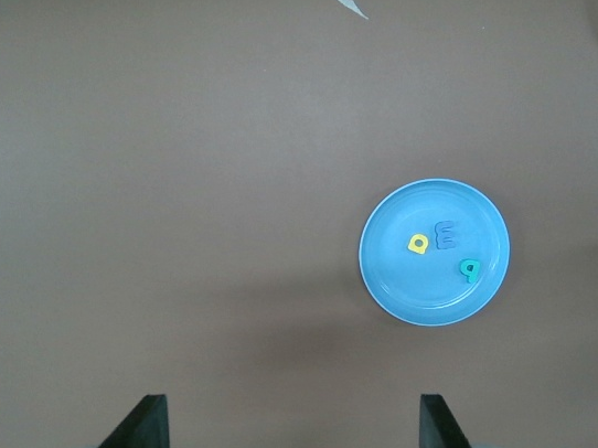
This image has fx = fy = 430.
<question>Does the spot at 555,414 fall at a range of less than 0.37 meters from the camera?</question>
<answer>No.</answer>
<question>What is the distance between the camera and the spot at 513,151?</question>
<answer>~0.553 meters.</answer>
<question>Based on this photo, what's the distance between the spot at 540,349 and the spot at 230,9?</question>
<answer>~0.620 meters.</answer>
